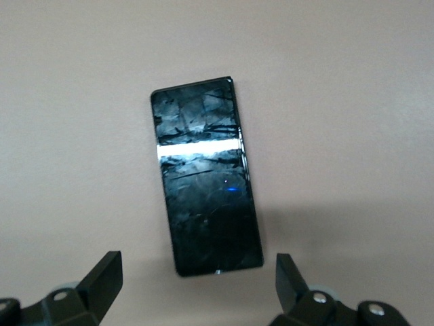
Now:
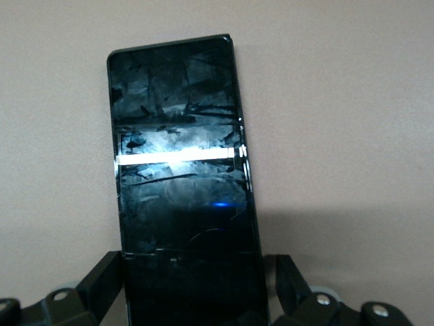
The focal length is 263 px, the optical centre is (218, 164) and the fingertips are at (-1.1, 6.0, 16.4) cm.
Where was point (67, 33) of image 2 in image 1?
[119, 78]
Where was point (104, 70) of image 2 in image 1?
[148, 103]
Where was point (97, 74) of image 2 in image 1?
[143, 105]
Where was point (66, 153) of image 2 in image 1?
[125, 160]
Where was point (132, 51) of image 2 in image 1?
[167, 91]
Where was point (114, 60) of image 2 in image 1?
[155, 97]
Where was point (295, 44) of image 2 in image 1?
[276, 78]
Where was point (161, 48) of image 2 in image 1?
[186, 88]
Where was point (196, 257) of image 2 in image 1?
[215, 222]
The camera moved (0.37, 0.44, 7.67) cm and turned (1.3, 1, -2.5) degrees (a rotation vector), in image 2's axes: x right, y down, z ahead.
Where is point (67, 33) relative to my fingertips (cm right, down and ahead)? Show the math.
Match in image 1: (119, 78)
Lens distortion: small
Without the rotation = (119, 78) rotated by (-1.3, -1, 2.5) degrees = (118, 80)
Disparity in x = 118 - 67 = 51 px
Pixels from centre = 118 - 218 = -100 px
Depth = (focal length * move right - pixels from centre * move ahead) / disparity = (263 * 0.37 - (-100) * 7.67) / 51 = (97.31 - (-767)) / 51 = 864.31 / 51 = 16.9 cm
Right of the camera = (x - centre x) * depth / focal length = (67 - 218) * 16.9 / 263 = -9.7 cm
Down from the camera = (y - centre y) * depth / focal length = (33 - 164) * 16.9 / 263 = -8.4 cm
Offset = (right, down, depth) - fingertips = (-9.7, -8.4, 16.9) - (-1.1, 6.0, 16.4) = (-8.6, -14.4, 0.5) cm
Would the fingertips close on that exact spot? no
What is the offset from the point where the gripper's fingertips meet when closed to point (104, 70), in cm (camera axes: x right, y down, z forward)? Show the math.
Match in image 1: (148, 103)
Lens distortion: small
Without the rotation = (148, 103) rotated by (-1.3, -1, 2.5) degrees = (146, 106)
Disparity in x = 146 - 104 = 42 px
Pixels from centre = 146 - 218 = -72 px
Depth = (focal length * move right - pixels from centre * move ahead) / disparity = (263 * 0.37 - (-72) * 7.67) / 42 = (97.31 - (-552.24)) / 42 = 649.55 / 42 = 15.5 cm
Right of the camera = (x - centre x) * depth / focal length = (104 - 218) * 15.5 / 263 = -6.7 cm
Down from the camera = (y - centre y) * depth / focal length = (70 - 164) * 15.5 / 263 = -5.5 cm
Offset = (right, down, depth) - fingertips = (-6.7, -5.5, 15.5) - (-1.1, 6.0, 16.4) = (-5.6, -11.5, -0.9) cm
Would the fingertips close on that exact spot? no
